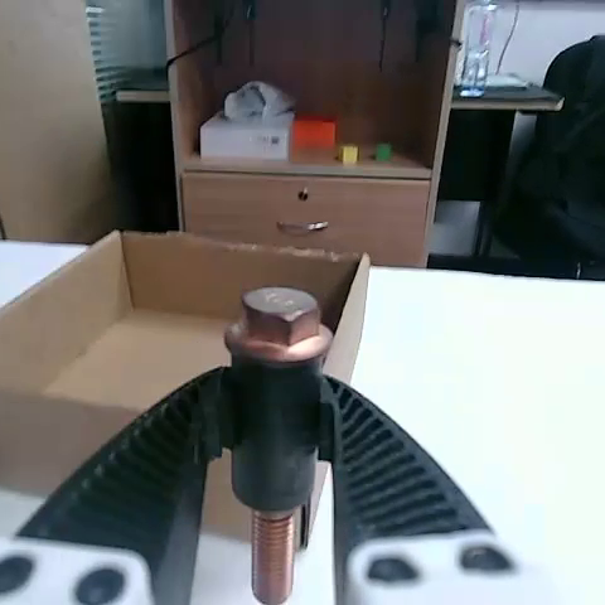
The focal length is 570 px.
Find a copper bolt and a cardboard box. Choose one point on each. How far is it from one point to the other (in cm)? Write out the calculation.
Copper bolt: pixel (272, 528), depth ≈ 13.2 cm
Cardboard box: pixel (101, 349), depth ≈ 30.1 cm
Difference across the image ≈ 9.5 cm
Depth difference = 30.1 − 13.2 = 16.9 cm
Total distance = √(difference across the image² + depth difference²) = √(9.5² + 16.9²) = 19.4 cm
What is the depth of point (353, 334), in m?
0.262
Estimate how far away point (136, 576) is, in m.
0.070
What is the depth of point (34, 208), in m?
0.911
